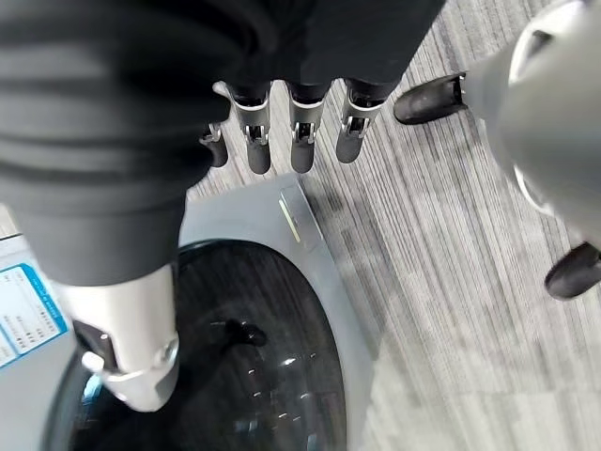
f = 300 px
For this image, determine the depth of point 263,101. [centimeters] Looks like 13 centimeters.
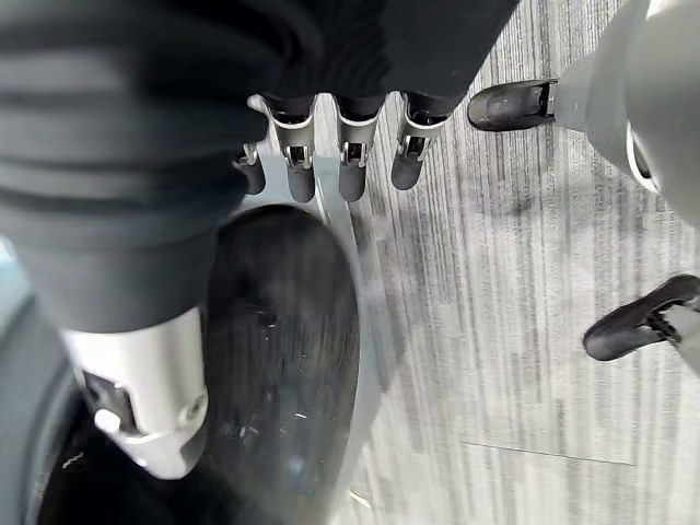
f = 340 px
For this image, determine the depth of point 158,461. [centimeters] Looks like 8 centimeters.
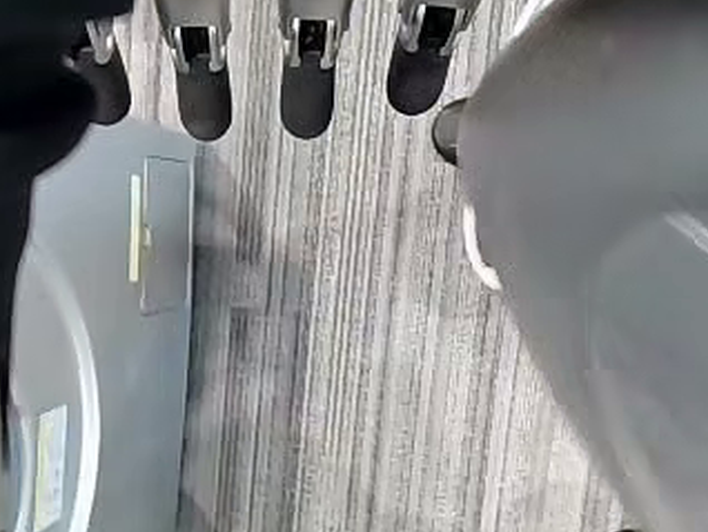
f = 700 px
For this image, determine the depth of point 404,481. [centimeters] Looks like 64 centimeters.
